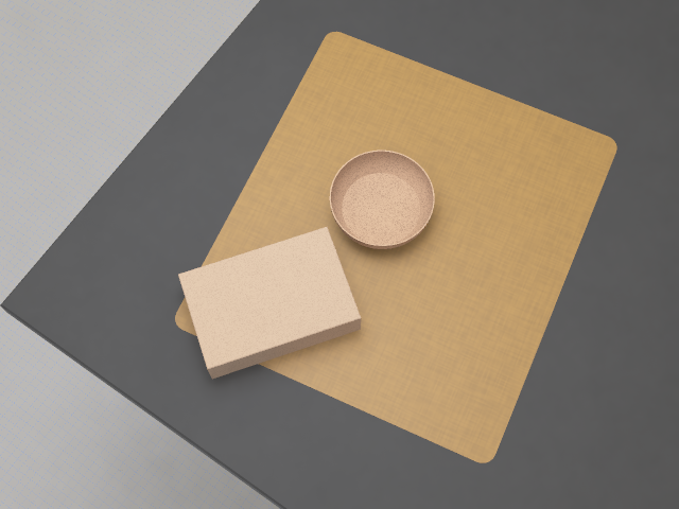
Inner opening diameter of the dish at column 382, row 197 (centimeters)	10.7
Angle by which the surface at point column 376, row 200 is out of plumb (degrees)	90
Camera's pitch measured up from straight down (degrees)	21
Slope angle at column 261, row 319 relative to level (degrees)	0
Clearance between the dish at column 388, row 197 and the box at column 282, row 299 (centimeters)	1.3
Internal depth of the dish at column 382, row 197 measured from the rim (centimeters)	2.9
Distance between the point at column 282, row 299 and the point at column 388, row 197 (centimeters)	17.2
